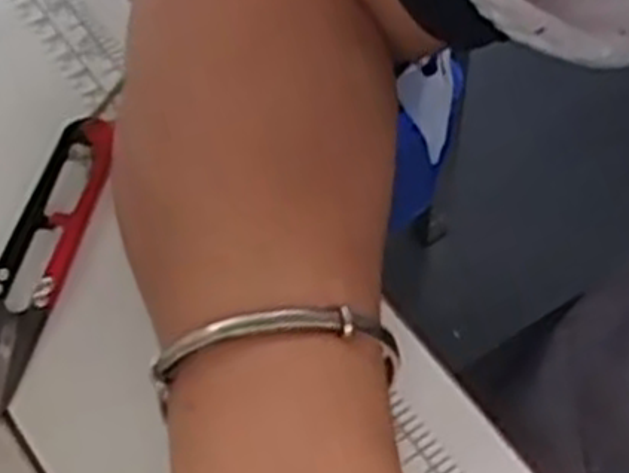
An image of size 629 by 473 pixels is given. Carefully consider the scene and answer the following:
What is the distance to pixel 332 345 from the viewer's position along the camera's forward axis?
0.27 m

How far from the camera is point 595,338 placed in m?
0.52

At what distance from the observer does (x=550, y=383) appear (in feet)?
1.67

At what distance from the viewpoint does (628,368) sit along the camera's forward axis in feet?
1.64

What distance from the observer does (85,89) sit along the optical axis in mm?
388

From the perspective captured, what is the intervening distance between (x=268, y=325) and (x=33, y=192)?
125 mm

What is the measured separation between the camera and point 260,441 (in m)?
0.25

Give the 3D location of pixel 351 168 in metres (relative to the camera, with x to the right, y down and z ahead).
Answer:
(0.011, -0.019, 0.309)

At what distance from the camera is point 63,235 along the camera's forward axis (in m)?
0.35

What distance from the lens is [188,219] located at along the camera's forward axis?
0.29 metres

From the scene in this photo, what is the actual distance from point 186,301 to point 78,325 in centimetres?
7.3

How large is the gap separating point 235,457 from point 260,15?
0.432ft

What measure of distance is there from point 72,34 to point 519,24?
0.18m

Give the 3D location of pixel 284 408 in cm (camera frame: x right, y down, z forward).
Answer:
(-0.7, 4.1, 25.7)

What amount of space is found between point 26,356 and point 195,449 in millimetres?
92

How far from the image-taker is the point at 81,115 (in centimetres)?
37.4

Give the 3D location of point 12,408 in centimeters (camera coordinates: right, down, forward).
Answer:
(-8.8, 5.0, 32.6)
